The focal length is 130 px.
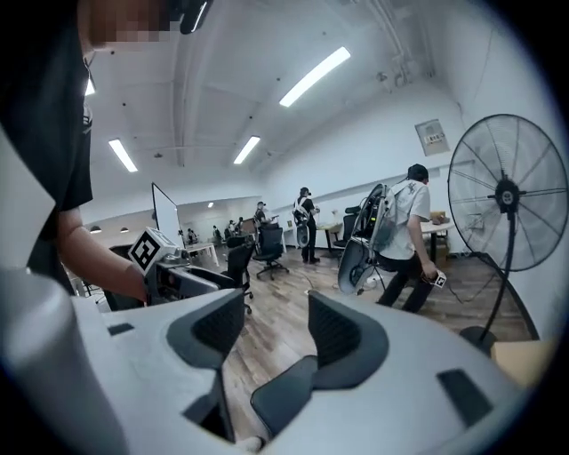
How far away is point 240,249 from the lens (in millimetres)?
1486

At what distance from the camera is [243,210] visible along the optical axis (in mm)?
5370

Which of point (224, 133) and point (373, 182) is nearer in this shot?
point (373, 182)

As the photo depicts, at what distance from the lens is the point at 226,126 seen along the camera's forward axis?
104.35 inches

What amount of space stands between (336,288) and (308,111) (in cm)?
351.6

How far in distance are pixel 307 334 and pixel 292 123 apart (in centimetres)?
396.9

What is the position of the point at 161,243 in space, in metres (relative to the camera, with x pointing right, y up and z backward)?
(-0.213, -0.025, -0.197)

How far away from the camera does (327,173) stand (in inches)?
117.36

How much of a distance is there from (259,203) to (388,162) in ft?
10.968

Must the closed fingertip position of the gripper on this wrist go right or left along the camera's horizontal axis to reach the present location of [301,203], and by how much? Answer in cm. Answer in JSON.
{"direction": "right", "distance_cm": 46.6}

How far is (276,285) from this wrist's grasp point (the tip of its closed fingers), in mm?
2419

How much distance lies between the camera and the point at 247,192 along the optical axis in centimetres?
485.2

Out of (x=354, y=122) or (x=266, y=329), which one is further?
(x=354, y=122)

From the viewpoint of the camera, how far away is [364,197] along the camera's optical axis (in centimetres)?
252.9

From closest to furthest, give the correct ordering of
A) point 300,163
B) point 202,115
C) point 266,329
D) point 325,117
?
1. point 266,329
2. point 202,115
3. point 325,117
4. point 300,163

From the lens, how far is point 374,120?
1841 mm

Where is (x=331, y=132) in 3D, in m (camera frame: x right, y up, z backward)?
(1.170, 2.192, -2.588)

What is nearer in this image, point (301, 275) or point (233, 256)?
point (233, 256)

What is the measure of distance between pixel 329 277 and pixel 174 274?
2378mm

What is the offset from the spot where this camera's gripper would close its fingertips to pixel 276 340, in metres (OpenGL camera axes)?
(-0.021, -1.076, -1.025)

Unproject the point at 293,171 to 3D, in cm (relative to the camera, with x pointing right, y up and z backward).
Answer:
(41.0, 169.4, -375.7)

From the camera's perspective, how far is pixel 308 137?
305.3cm

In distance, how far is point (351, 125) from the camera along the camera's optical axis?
2.209m

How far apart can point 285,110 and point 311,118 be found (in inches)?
26.21

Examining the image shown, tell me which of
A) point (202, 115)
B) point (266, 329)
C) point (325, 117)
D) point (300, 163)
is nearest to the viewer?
point (266, 329)

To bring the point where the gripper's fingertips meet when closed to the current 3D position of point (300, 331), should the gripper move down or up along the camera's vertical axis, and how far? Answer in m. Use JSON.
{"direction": "down", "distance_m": 1.018}

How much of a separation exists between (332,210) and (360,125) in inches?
77.88
